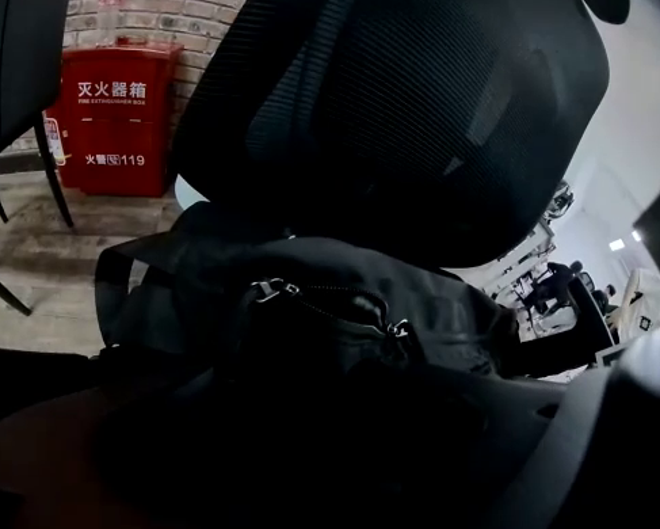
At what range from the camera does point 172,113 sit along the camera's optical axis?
1.640ft

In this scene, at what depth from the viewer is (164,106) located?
391mm

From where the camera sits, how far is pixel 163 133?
1.499 feet

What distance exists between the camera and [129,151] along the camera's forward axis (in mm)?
409

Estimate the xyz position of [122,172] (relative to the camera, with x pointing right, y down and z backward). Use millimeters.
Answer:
(-692, -323, -445)

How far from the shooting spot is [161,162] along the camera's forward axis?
52.4cm

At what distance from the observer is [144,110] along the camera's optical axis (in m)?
0.347

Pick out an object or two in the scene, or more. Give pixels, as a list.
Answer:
- red fire-extinguisher box (111, 124)
- bottle (114, 2)
- mesh backrest (403, 83)
- bag (321, 327)

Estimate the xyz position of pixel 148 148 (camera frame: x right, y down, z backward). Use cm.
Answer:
(-56.2, -38.0, -44.1)

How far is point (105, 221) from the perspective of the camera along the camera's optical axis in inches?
17.15

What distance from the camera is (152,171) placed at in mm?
508
